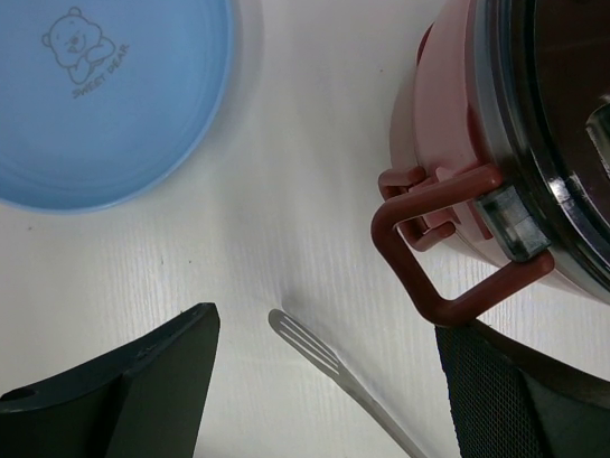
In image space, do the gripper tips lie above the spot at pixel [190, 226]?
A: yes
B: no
B
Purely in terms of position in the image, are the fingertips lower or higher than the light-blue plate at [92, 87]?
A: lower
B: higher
A
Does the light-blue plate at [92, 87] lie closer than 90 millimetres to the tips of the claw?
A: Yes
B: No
B
